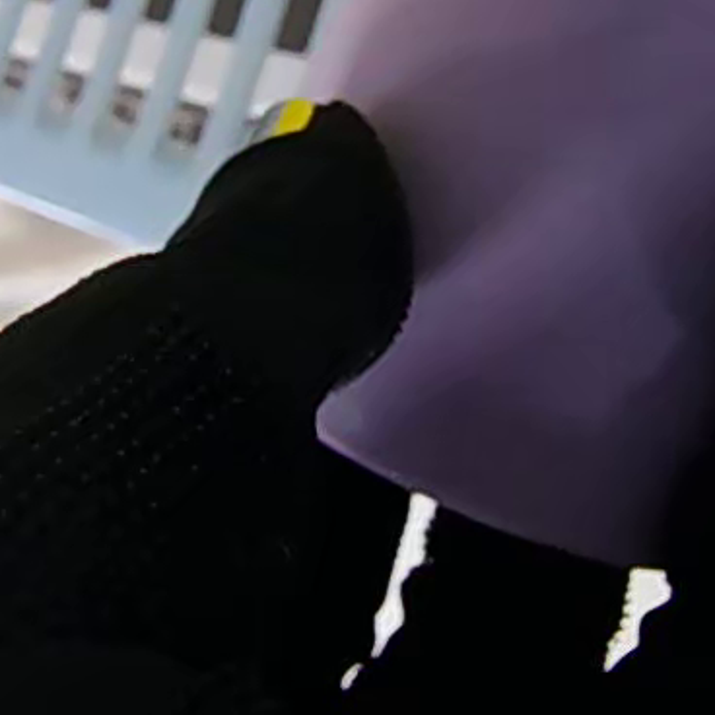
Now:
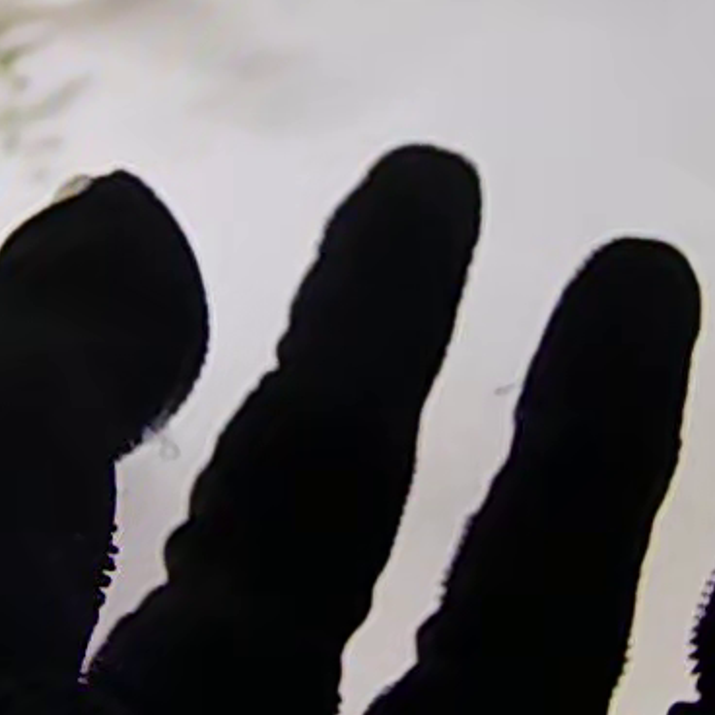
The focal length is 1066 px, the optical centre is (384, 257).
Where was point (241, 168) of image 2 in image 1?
hidden
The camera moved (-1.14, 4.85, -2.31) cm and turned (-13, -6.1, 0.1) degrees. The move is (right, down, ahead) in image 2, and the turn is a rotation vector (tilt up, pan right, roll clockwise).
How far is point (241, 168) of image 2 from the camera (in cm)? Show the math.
Match in image 1: hidden, so can't triangulate
Depth ~ 50.6 cm
